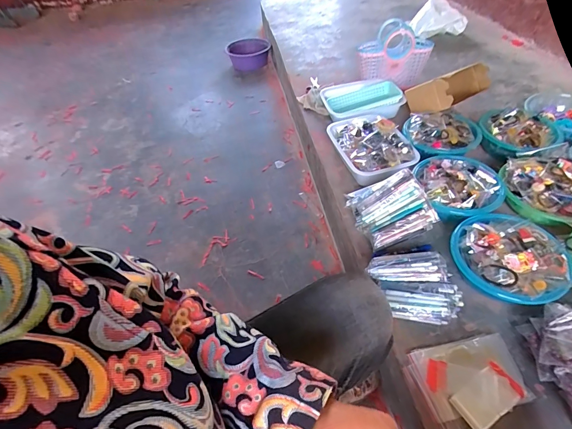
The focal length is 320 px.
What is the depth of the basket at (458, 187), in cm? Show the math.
Edge pixels: (419, 182), (502, 182)
Actual span ≈ 21.9 cm
Span in the image = 502 - 419 = 83 px
Distance = focal length · actual span / span in the image = 320 · 21.9 / 83 = 84.4 cm
